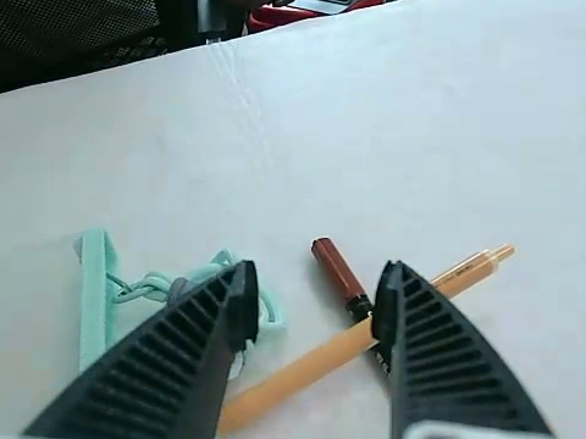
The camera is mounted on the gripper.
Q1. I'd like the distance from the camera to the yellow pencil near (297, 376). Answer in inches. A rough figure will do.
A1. 9 in

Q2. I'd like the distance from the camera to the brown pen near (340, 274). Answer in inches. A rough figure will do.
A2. 11 in

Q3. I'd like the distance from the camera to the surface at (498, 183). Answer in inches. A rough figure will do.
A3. 13 in

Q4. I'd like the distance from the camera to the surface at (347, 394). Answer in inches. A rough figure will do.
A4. 9 in

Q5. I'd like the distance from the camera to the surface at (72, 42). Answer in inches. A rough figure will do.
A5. 27 in

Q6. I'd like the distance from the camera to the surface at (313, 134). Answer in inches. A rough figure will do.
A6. 16 in

